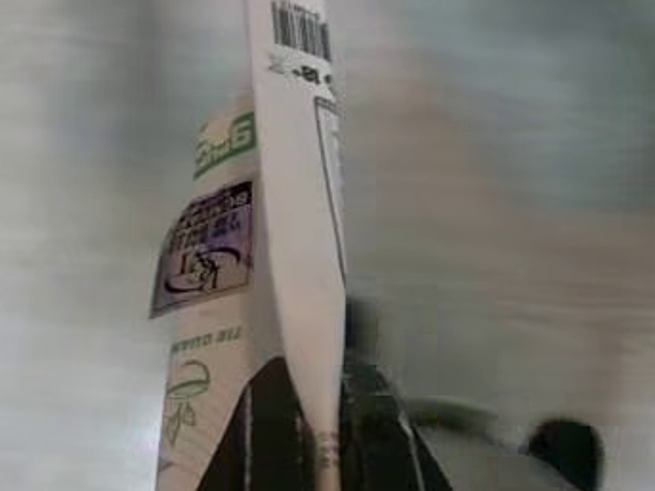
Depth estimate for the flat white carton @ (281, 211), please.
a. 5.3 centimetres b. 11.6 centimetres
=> b.
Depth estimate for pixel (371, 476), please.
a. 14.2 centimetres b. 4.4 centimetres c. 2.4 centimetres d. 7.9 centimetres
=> d.
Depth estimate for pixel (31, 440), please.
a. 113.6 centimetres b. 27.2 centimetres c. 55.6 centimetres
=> c.
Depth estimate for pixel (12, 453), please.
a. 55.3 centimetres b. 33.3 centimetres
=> a.
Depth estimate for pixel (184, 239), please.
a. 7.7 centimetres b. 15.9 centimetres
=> b.
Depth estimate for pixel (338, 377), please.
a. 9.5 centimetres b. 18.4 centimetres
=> a.
